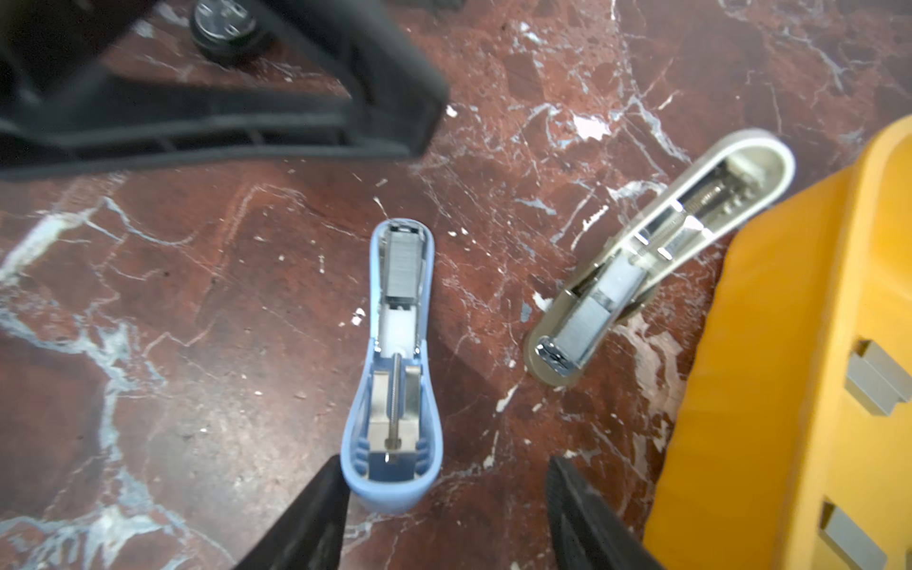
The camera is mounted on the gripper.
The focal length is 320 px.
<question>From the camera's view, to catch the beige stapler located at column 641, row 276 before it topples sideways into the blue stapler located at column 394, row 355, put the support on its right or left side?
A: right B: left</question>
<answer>B</answer>
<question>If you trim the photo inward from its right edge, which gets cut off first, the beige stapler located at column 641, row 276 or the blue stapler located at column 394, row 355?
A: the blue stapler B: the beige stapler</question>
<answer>B</answer>
